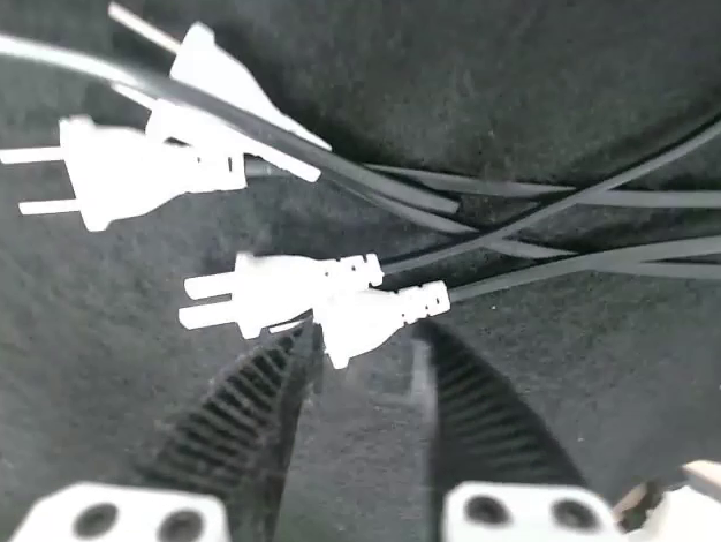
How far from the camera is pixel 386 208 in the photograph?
138mm

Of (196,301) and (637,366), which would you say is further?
(637,366)

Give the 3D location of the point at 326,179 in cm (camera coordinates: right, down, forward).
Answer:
(-0.9, -2.3, 13.3)

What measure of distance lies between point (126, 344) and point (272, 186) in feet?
0.237

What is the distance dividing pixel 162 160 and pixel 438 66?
0.066 meters

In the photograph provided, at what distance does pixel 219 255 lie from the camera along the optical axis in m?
0.144

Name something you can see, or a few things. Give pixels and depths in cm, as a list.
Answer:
- plugs (283, 291): 14.1 cm
- tabletop (571, 99): 12.4 cm

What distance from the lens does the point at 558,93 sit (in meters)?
0.123

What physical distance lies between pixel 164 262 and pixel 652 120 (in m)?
0.131

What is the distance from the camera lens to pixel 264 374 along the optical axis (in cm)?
10.9

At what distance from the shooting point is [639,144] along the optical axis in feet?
0.432

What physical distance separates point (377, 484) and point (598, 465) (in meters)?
0.087

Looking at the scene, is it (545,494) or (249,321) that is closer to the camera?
(545,494)

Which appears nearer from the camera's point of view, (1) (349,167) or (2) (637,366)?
(1) (349,167)

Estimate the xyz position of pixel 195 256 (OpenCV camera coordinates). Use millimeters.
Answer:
(-45, -4, 144)

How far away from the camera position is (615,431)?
0.644 ft

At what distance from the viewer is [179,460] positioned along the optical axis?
0.086m

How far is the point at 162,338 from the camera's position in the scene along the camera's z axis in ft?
0.527
